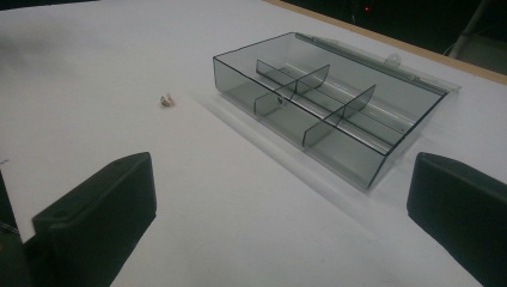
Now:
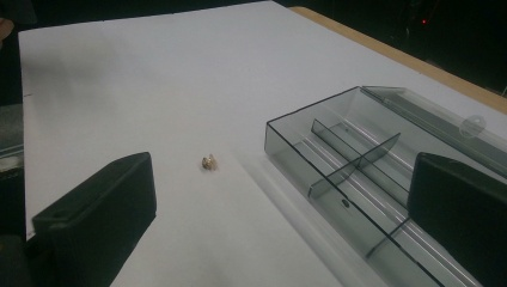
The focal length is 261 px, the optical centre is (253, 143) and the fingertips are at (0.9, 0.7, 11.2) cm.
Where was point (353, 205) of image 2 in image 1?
[289, 101]
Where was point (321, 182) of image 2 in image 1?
[264, 97]
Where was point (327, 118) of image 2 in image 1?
[269, 61]
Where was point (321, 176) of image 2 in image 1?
[263, 90]
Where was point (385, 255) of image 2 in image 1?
[322, 144]
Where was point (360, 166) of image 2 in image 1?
[299, 91]
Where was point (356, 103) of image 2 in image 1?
[294, 49]
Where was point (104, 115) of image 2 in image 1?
[63, 77]
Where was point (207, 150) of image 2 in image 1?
[164, 92]
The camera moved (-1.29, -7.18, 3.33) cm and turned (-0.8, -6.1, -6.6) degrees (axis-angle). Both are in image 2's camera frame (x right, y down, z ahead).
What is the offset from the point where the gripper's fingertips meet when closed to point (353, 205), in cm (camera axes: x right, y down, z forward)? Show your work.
Same point in image 1: (289, 101)
Lens distortion: small
With the camera's turn undone = (289, 101) rotated by (0.8, 6.1, 6.6) degrees = (323, 102)
Shift in y = 102 − 205 = -103 px
Pixels from centre = 102 − 143 = -41 px
Depth = (focal length × move down − pixels from centre × move ahead) / shift = (261 × (-7.18) − (-41) × 3.33) / (-103) = (-1873.98 − (-136.53)) / (-103) = -1737.45 / (-103) = 16.9 cm
Right of the camera = (x − centre x) × depth / focal length = (353 − 253) × 16.9 / 261 = 6.5 cm
Down from the camera = (y − centre y) × depth / focal length = (205 − 143) × 16.9 / 261 = 4.0 cm
From the fingertips = (right, down, depth) − fingertips = (6.5, 4.0, 16.9) − (0.9, 0.7, 11.2) = (5.6, 3.3, 5.7) cm
Would the fingertips close on that exact spot? no
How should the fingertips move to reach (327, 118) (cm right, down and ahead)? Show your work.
Same point in image 1: (269, 61)
Lens distortion: small
With the camera's turn undone = (269, 61) rotated by (0.8, 6.1, 6.6) degrees = (307, 60)
Shift in y = 60 − 118 = -58 px
Pixels from centre = 60 − 143 = -83 px
Depth = (focal length × move down − pixels from centre × move ahead) / shift = (261 × (-7.18) − (-83) × 3.33) / (-58) = (-1873.98 − (-276.39)) / (-58) = -1597.59 / (-58) = 27.5 cm
Right of the camera = (x − centre x) × depth / focal length = (327 − 253) × 27.5 / 261 = 7.8 cm
Down from the camera = (y − centre y) × depth / focal length = (118 − 143) × 27.5 / 261 = -2.6 cm
From the fingertips = (right, down, depth) − fingertips = (7.8, -2.6, 27.5) − (0.9, 0.7, 11.2) = (6.9, -3.3, 16.3) cm
Would the fingertips close on that exact spot? no
